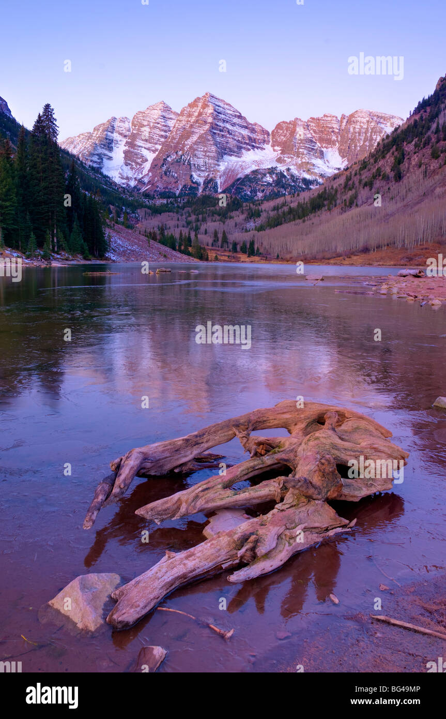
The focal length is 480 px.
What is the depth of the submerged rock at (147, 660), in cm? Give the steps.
Endpoints: (131, 670), (166, 650)
True span ≈ 33.1 cm
Span in the image = √((166 − 131)² + (670 − 650)²) = 40 px
Depth = focal length × true span / span in the image = 480 × 33.1 / 40 = 397.2 cm
